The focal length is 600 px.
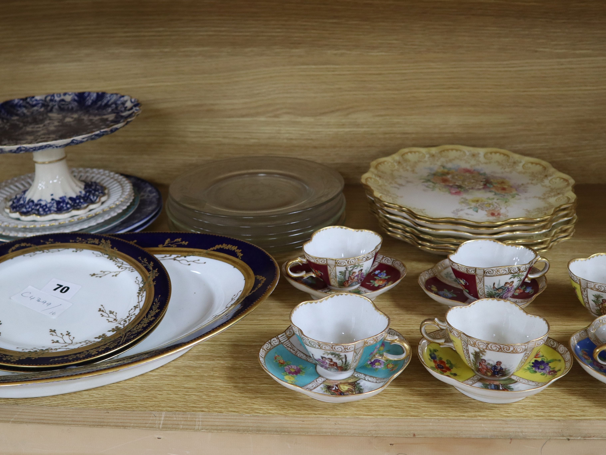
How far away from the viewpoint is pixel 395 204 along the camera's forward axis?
86 cm

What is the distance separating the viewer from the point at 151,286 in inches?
27.4

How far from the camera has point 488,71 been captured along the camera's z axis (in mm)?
994

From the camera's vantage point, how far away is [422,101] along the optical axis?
1.02 metres

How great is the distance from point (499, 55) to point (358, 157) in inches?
11.1

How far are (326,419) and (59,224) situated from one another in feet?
1.71

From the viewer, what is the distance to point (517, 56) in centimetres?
98

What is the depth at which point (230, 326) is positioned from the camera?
0.72 m

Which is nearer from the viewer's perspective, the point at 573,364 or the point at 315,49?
the point at 573,364

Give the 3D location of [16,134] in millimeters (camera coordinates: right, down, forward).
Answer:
(-425, -137, 870)

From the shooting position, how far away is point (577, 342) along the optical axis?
0.66 meters

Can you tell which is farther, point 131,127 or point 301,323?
point 131,127

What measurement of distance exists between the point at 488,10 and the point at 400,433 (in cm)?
67

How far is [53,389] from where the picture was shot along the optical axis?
0.61 metres

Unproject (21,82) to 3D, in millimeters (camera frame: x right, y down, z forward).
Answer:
(-492, -253, 1025)

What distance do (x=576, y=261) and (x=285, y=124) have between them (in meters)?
0.52

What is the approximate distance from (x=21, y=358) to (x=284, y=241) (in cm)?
39

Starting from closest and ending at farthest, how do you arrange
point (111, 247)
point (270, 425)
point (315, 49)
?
point (270, 425) < point (111, 247) < point (315, 49)

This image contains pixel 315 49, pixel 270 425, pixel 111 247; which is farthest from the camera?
pixel 315 49

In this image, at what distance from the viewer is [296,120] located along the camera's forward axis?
1.05 m

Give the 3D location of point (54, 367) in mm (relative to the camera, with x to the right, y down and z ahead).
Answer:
(-248, 140, 588)

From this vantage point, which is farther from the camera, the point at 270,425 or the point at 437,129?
the point at 437,129

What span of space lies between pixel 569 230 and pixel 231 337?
1.64ft
